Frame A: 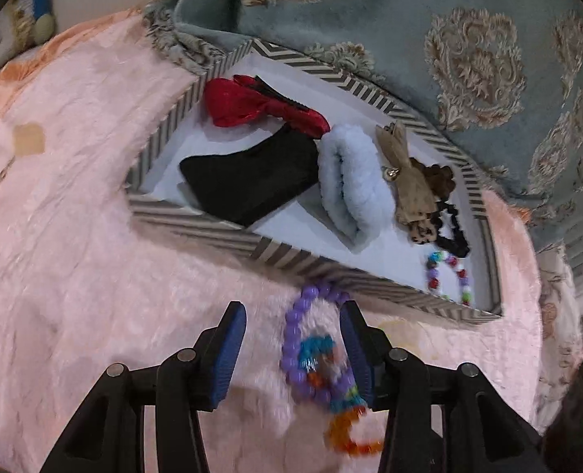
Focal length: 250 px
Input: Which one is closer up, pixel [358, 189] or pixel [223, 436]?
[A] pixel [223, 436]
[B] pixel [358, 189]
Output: A
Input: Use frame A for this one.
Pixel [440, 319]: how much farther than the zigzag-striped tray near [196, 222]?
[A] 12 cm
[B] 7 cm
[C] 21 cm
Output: B
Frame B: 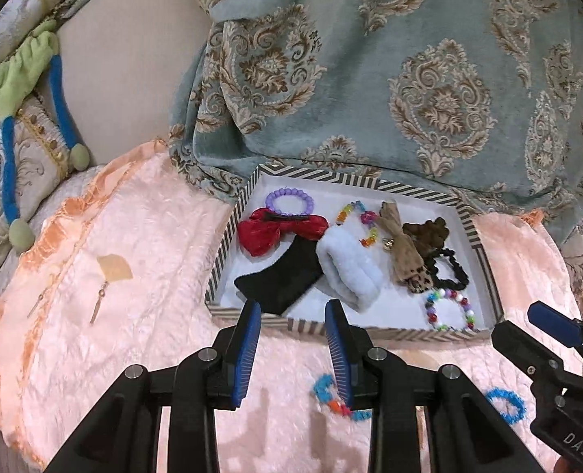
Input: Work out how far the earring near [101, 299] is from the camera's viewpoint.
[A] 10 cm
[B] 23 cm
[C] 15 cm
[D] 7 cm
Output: B
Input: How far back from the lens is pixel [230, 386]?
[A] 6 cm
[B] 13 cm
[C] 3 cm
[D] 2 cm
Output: A
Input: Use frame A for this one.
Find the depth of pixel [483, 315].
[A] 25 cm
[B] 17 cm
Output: B
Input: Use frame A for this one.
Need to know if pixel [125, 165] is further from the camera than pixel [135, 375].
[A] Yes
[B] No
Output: A
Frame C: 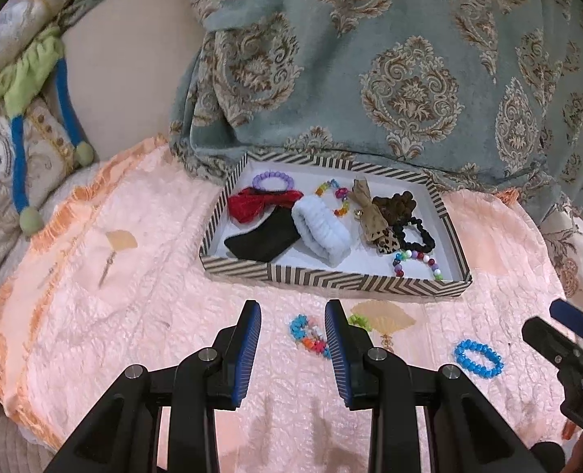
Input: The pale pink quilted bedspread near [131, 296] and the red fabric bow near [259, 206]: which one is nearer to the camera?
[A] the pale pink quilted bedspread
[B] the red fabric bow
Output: A
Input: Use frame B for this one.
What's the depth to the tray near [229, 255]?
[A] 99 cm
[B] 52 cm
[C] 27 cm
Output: C
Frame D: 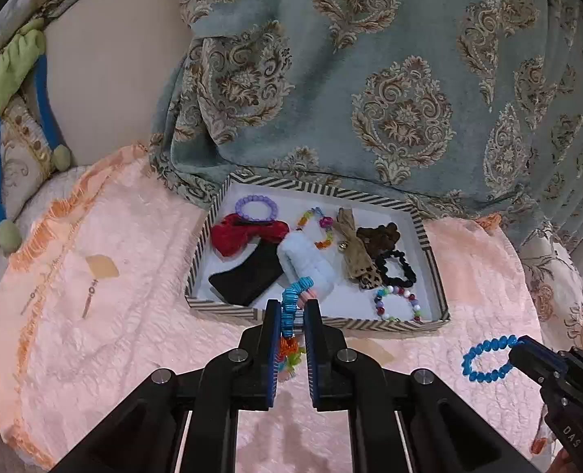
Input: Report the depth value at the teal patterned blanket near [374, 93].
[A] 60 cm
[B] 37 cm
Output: B
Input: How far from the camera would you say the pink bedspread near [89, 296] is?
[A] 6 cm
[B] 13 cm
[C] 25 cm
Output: C
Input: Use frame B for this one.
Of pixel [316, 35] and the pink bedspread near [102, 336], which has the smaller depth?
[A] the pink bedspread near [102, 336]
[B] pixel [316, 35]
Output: A
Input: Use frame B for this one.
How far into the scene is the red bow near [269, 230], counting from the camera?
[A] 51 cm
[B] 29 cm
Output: B
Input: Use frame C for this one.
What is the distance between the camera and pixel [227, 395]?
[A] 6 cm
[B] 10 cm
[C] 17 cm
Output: A
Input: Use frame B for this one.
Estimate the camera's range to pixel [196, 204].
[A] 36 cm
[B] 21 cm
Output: A
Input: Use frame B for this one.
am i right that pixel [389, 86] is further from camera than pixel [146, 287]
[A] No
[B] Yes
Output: B
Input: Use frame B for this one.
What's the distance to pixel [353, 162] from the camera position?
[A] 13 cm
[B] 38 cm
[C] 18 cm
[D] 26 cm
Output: B
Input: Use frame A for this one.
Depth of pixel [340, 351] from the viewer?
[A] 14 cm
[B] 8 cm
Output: A
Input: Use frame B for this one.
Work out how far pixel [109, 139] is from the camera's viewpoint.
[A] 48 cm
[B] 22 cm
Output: A
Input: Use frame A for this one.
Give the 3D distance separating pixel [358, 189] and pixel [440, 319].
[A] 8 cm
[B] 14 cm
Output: B
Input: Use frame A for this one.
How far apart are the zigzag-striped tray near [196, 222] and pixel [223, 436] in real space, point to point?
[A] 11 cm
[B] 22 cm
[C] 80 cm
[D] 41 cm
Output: A
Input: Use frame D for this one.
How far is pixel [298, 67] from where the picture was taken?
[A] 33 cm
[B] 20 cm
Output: A
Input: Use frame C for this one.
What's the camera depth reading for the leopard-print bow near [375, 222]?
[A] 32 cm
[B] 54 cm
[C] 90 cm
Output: A
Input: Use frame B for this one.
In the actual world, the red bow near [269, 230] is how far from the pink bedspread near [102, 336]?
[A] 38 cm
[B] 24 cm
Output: B
